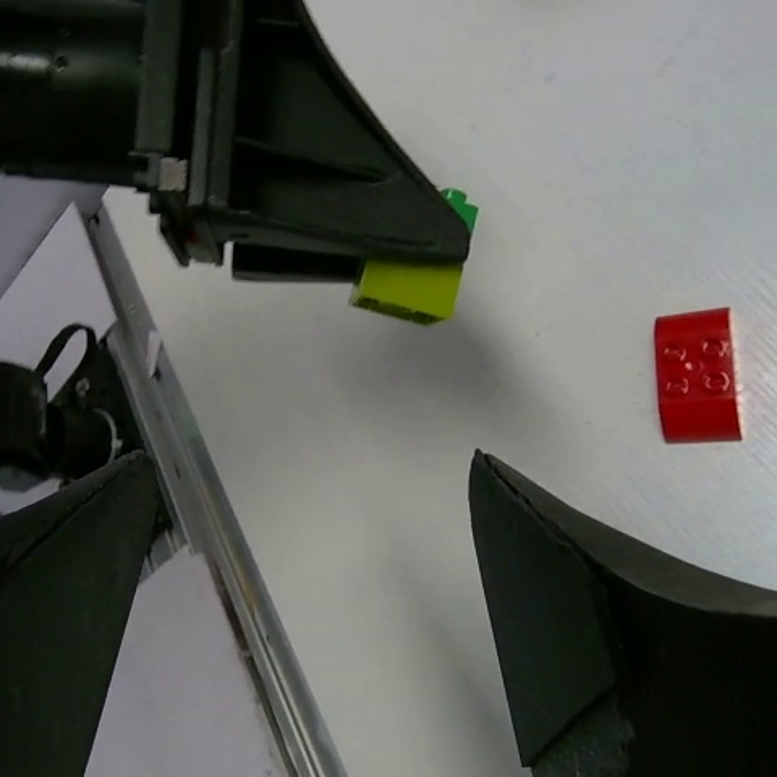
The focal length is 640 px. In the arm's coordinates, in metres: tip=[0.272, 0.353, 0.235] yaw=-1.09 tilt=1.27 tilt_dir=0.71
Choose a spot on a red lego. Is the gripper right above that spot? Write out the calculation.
Red lego: pixel (692, 340)
Where the gripper would land: (573, 539)
Gap right in the picture ≈ 0.069 m
Gap up in the picture ≈ 0.085 m
Picture right, in the arm's axes = (cos(yaw), sin(yaw)) = (cos(-1.09), sin(-1.09)) = (0.462, -0.887)
Picture up, in the arm's axes = (-sin(yaw), cos(yaw)) = (0.887, 0.462)
Move = gap right · picture right + gap up · picture up = 0.069 · (0.462, -0.887) + 0.085 · (0.887, 0.462) = (0.107, -0.022) m
New position = tip + move = (0.272, 0.353) + (0.107, -0.022) = (0.379, 0.331) m
Length of the move = √(0.107² + (-0.022)²) = 0.109 m
Lined up (within 0.02 m)? 0.109 ≥ 0.02, so no
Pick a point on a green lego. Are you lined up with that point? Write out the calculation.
Green lego: pixel (420, 295)
Where the gripper would land: (573, 539)
Gap right in the picture ≈ 0.004 m
Gap up in the picture ≈ 0.064 m
Picture right, in the arm's axes = (cos(yaw), sin(yaw)) = (cos(-1.09), sin(-1.09)) = (0.462, -0.887)
Picture up, in the arm's axes = (-sin(yaw), cos(yaw)) = (0.887, 0.462)
Move = gap right · picture right + gap up · picture up = 0.004 · (0.462, -0.887) + 0.064 · (0.887, 0.462) = (0.059, 0.026) m
New position = tip + move = (0.272, 0.353) + (0.059, 0.026) = (0.331, 0.379) m
Length of the move = √(0.059² + 0.026²) = 0.064 m
Lined up (within 0.02 m)? 0.064 ≥ 0.02, so no
